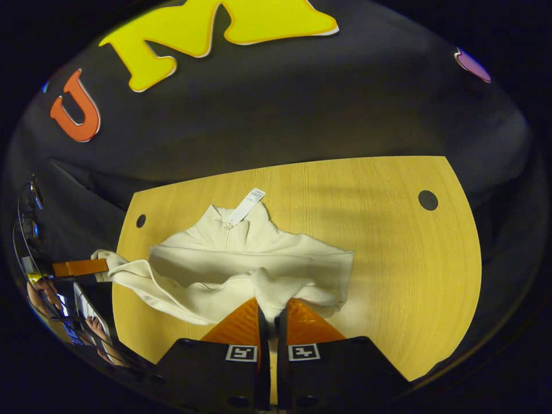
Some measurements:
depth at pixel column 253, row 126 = 349 millimeters
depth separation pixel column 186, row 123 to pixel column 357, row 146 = 64 millimeters
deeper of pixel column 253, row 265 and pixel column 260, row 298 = pixel column 253, row 265
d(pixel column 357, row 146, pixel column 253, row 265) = 389 millimeters
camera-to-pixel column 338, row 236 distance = 355 millimeters
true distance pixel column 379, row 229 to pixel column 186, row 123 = 482 millimeters
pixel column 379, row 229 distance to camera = 337 millimeters
